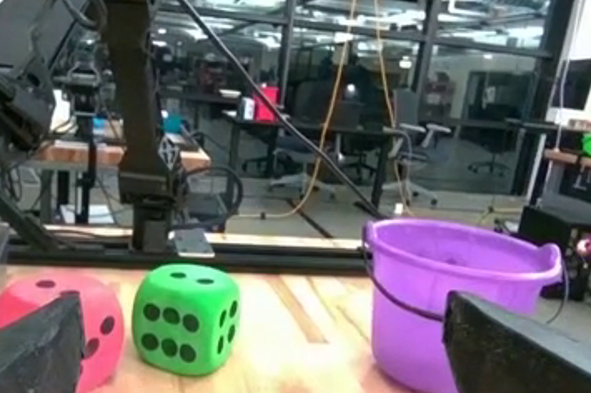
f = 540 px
<question>To tow the green dice located at <187, 312> over to the red dice located at <39, 288>, which way should the robot drag it, right or left?</question>
<answer>left</answer>
<question>A tight bounding box around the green dice located at <187, 312> must grow to also include the red dice located at <39, 288>. Which side edge has to be pushed outward, the left or right one?</question>
<answer>left</answer>
